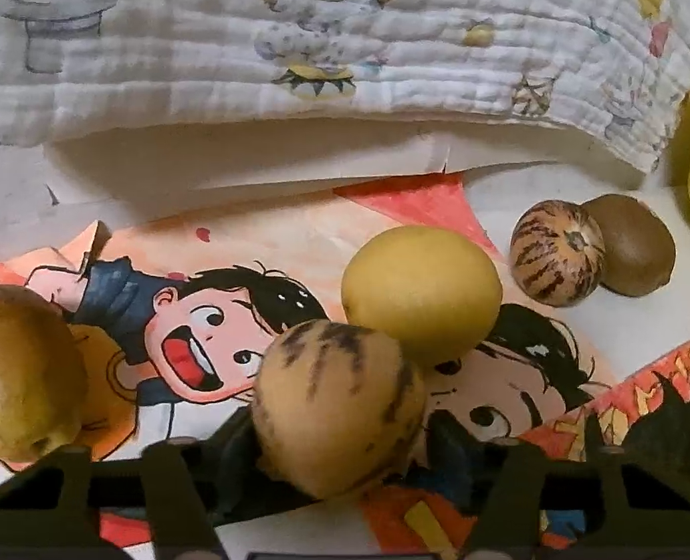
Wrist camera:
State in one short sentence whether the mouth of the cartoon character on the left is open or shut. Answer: The cartoon character's mouth is wide open.
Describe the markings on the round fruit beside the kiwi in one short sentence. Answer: It has dark brown stripes running over a lighter tan skin.
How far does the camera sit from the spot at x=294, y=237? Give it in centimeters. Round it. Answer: Estimated at 25 cm.
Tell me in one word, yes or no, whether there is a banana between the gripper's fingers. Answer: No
